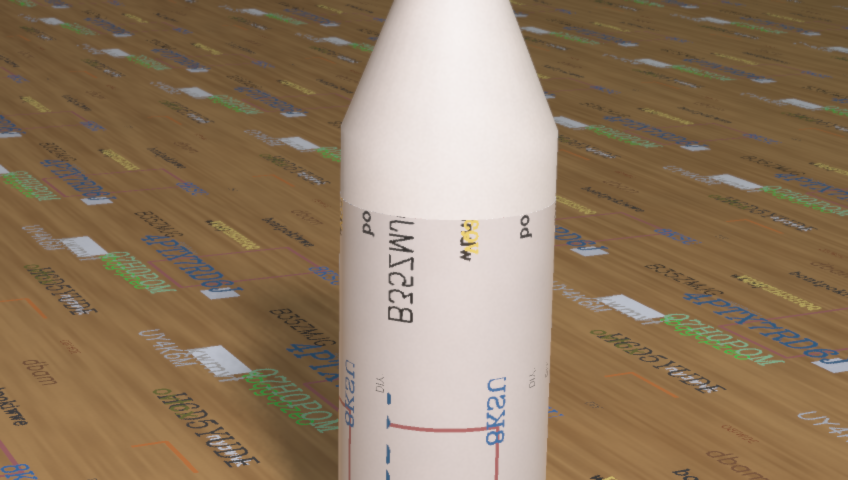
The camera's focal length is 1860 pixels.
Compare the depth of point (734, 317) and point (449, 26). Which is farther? point (734, 317)
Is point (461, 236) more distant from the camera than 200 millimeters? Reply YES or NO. YES
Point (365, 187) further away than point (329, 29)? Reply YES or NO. NO
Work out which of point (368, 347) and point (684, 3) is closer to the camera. point (368, 347)
